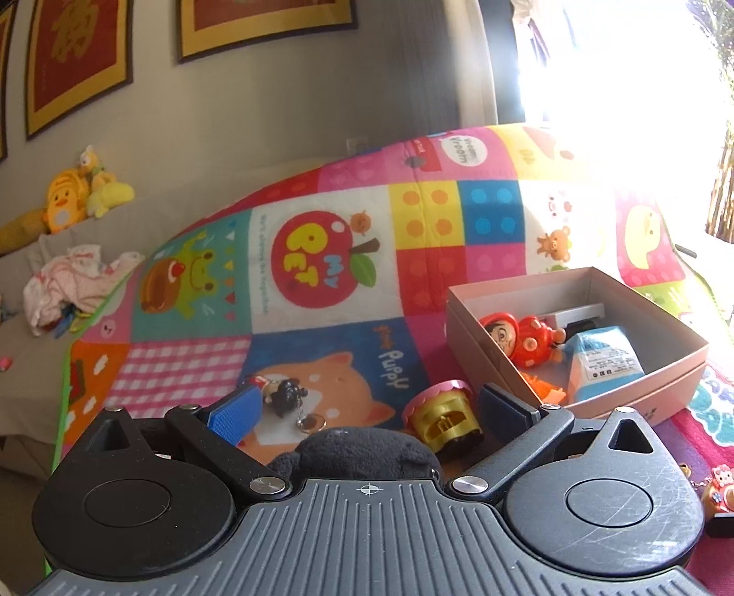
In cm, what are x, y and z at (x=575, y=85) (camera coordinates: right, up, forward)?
(157.7, 165.4, 185.7)

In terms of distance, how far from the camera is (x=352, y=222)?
17.79 inches

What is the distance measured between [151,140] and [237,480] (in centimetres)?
143.2

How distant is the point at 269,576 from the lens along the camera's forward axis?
38 mm

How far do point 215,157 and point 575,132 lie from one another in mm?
1157

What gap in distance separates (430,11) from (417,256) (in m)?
0.65

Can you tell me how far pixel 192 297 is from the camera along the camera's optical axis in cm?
43.5

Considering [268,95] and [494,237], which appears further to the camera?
[268,95]

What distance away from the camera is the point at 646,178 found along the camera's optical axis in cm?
47.2

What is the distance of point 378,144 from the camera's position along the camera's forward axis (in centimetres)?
119.6

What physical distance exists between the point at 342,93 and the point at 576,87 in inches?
80.62

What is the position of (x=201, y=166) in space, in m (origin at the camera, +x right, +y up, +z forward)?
(-0.623, 0.511, 1.106)

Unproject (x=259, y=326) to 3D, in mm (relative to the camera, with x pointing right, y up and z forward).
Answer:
(-143, -31, 437)

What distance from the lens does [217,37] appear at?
90.9 cm

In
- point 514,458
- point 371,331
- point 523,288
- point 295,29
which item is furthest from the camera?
point 295,29

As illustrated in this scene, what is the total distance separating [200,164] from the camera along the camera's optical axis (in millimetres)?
1103

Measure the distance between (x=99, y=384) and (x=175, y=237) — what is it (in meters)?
0.27

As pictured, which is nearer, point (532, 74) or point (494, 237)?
point (494, 237)

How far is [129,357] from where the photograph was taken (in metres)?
0.40

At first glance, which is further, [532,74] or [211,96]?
[532,74]

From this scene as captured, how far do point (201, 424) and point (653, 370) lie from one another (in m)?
0.37

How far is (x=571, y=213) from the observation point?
46.7 centimetres

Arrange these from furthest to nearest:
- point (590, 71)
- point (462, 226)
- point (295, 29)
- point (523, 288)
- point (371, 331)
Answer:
point (590, 71)
point (295, 29)
point (462, 226)
point (371, 331)
point (523, 288)
